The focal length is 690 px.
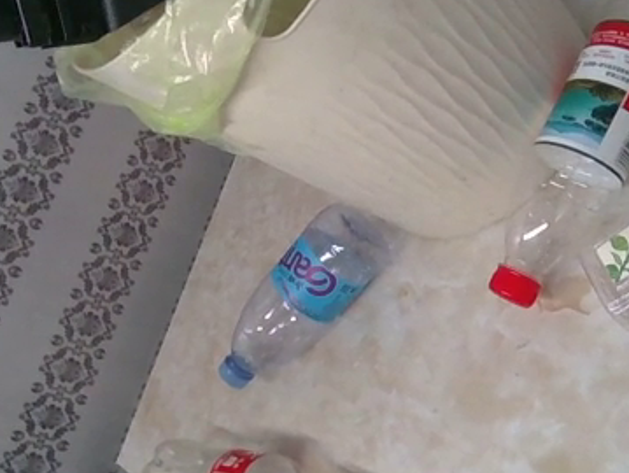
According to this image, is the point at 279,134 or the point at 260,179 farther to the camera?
the point at 260,179

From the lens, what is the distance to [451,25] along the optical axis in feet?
1.32

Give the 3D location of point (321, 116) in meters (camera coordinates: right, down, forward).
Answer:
(0.004, -0.070, 0.410)

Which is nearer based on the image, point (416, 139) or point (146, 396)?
point (416, 139)

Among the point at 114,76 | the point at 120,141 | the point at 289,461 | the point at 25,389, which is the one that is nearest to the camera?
the point at 114,76

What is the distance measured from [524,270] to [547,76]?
0.13 metres

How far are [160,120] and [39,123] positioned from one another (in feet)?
1.53

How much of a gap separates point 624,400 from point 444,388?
13.7 cm

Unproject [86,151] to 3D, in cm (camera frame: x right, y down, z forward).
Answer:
(-27.5, -10.2, 84.7)

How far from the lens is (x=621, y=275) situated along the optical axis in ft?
1.22

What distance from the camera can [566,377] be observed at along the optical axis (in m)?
0.43

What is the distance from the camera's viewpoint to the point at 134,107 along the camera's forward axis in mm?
415

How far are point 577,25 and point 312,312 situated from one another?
1.007 ft

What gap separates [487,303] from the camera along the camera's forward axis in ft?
1.66

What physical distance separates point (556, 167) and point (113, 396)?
64.1cm

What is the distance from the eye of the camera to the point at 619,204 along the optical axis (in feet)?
1.49

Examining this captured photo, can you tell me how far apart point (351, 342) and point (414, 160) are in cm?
20.3

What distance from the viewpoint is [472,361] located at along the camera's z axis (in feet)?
1.62

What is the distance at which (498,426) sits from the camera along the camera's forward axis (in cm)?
45.7

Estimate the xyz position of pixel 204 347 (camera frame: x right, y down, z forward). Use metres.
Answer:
(-0.123, 0.125, 0.772)

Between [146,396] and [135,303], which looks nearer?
[146,396]

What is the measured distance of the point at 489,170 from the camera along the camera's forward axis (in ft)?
1.57

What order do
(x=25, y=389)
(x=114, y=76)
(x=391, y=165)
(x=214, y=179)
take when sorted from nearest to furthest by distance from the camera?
1. (x=114, y=76)
2. (x=391, y=165)
3. (x=25, y=389)
4. (x=214, y=179)
